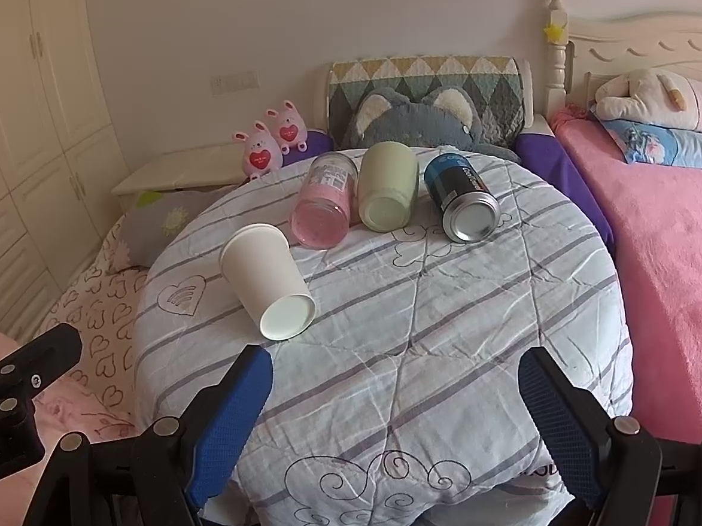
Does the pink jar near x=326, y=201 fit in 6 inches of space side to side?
Yes
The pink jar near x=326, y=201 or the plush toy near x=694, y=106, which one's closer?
The pink jar
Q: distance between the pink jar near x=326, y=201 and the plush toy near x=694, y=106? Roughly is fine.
50 inches
